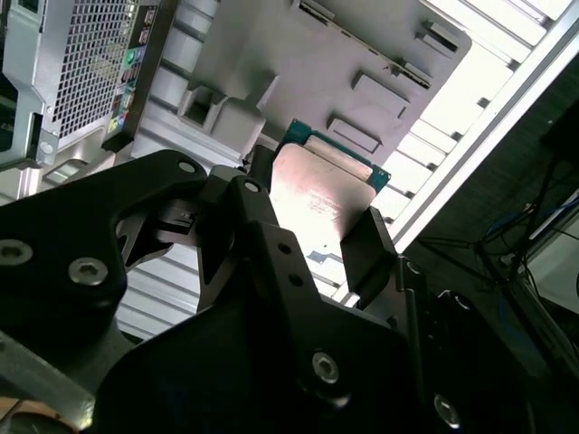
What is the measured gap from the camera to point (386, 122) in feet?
1.185

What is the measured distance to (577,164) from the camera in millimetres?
1201

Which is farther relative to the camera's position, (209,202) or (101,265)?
(209,202)

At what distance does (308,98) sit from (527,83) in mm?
211

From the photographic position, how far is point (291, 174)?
0.467 ft

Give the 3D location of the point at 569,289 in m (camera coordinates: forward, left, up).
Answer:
(1.299, -1.031, -0.278)

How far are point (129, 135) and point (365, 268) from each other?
32.7 cm

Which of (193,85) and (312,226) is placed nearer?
(312,226)

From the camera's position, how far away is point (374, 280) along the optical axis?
0.422 feet

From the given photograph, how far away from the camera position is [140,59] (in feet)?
1.101

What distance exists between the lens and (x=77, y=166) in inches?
11.96

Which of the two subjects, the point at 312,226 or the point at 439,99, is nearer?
the point at 312,226

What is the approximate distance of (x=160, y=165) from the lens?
103mm

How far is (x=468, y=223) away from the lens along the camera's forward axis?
1.357 meters

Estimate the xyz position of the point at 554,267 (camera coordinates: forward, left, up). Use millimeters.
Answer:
(1249, -937, -187)

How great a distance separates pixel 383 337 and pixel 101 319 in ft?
0.201

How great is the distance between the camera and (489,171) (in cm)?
125.3

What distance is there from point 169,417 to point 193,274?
0.457 m

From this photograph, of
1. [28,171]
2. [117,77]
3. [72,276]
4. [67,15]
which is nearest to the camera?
[72,276]

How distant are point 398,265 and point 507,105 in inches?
12.48

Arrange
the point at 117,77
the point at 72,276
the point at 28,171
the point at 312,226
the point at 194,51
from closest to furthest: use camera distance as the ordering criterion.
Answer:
1. the point at 72,276
2. the point at 312,226
3. the point at 28,171
4. the point at 117,77
5. the point at 194,51

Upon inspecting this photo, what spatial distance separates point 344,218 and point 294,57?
0.785 feet

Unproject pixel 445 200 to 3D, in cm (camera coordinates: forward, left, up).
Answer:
(40.8, -17.9, 1.6)
